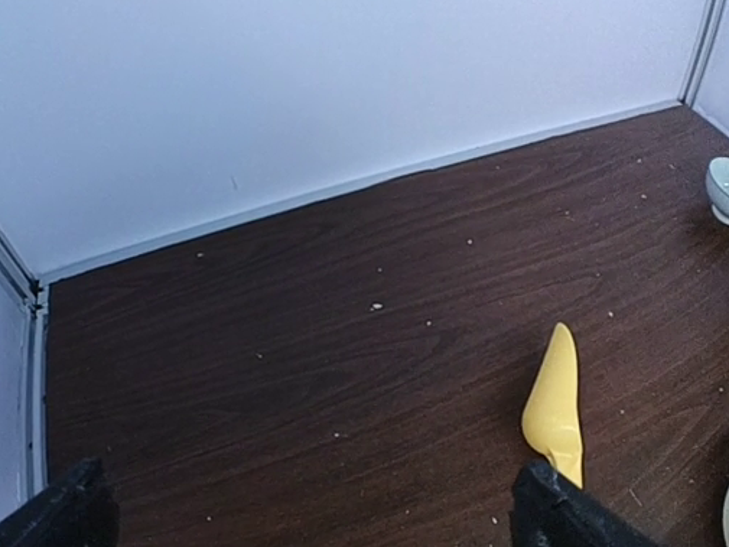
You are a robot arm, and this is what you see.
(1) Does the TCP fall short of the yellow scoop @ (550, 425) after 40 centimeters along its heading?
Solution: no
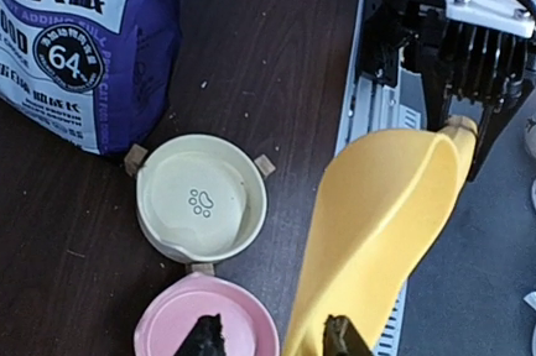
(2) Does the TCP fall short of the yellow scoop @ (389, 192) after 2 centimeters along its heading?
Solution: yes
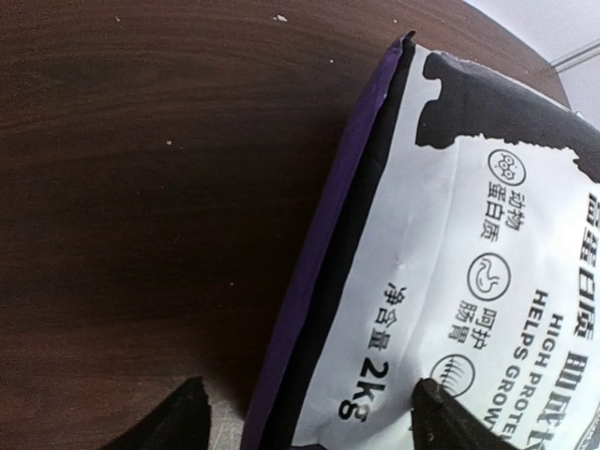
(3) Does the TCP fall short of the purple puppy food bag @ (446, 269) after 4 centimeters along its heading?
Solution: no
